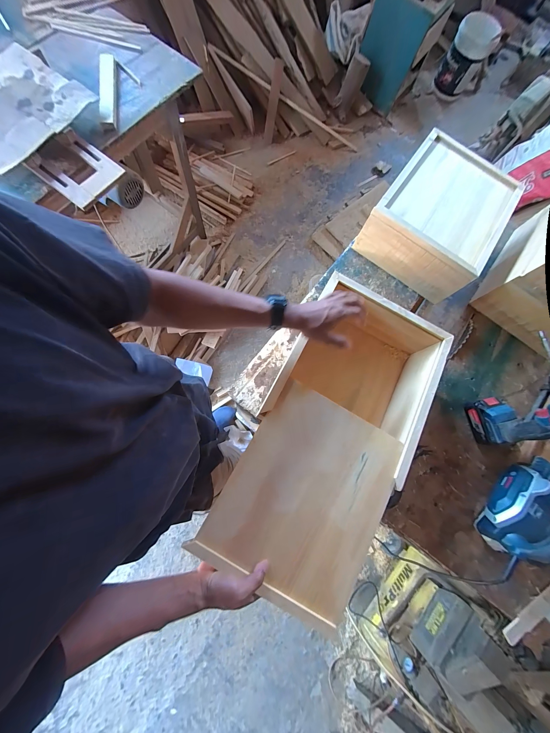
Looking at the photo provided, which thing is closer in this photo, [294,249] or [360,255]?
[360,255]

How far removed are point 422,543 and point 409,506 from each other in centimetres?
8.2

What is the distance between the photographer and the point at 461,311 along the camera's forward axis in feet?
2.47

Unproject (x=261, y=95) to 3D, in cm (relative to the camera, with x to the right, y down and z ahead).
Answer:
(-8.9, -174.5, 162.2)

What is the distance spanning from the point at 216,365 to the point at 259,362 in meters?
0.89

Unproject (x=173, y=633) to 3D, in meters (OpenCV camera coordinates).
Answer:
(-0.472, 1.242, 1.172)

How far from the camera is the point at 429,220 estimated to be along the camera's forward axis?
644mm

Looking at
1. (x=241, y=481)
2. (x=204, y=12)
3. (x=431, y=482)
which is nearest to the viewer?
(x=241, y=481)

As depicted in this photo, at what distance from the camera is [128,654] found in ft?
3.70

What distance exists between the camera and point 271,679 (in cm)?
114.1

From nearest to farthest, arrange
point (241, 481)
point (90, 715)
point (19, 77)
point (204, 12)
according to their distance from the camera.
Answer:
1. point (241, 481)
2. point (19, 77)
3. point (90, 715)
4. point (204, 12)

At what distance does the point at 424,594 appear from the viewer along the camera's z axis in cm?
104.8

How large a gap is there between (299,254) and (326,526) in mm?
1577

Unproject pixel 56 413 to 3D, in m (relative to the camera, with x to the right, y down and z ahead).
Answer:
(-0.164, 0.035, 0.189)

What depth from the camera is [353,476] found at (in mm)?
478

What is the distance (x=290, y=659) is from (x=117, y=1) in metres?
2.78

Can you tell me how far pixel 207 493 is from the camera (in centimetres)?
56.0

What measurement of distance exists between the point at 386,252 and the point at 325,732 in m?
1.98

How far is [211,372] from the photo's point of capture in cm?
141.3

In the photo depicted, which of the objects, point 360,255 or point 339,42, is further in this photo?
point 339,42

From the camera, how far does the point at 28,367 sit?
0.593 feet

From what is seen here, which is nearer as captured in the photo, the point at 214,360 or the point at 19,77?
the point at 19,77

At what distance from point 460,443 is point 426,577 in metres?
0.84
